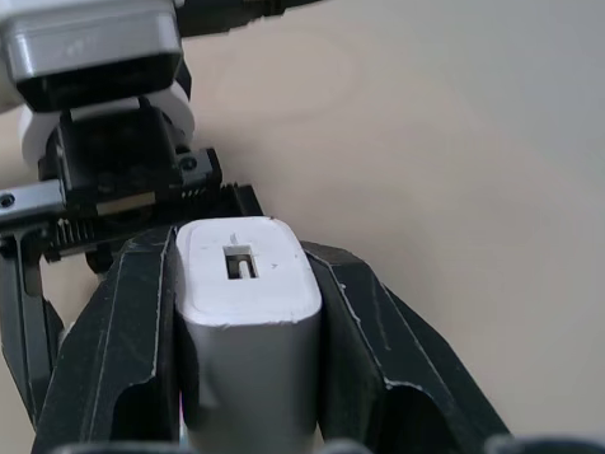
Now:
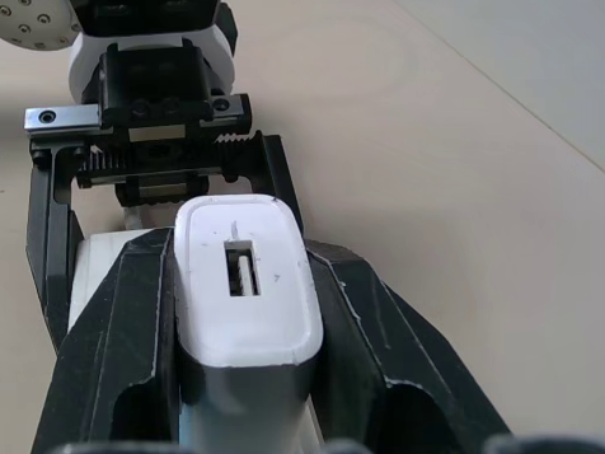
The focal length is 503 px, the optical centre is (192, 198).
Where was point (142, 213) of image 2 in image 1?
hidden
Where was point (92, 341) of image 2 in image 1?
on the gripper
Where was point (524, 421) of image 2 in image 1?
out of view
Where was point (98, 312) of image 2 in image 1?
on the gripper
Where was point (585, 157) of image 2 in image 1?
[539, 159]
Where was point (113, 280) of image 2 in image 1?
on the gripper
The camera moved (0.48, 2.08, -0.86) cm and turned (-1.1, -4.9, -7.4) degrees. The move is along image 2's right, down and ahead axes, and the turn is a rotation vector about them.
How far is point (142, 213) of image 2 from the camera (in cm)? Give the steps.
Match in image 1: hidden, so can't triangulate
Estimated depth ≈ 20.0 cm
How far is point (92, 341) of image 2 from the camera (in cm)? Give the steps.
Match in image 1: it moves with the camera, so can't triangulate
Estimated depth ≈ 6.3 cm
